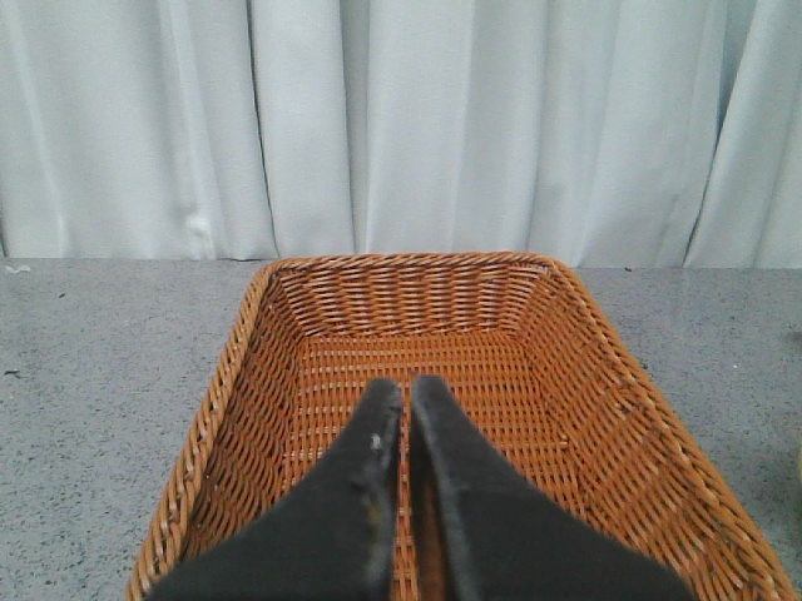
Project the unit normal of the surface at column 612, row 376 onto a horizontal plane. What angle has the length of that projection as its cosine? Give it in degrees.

24 degrees.

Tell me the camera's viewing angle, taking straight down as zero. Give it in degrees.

62 degrees.

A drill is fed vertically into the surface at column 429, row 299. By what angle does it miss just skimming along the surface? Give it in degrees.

18 degrees.

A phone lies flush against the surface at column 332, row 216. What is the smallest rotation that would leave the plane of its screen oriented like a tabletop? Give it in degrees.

82 degrees.

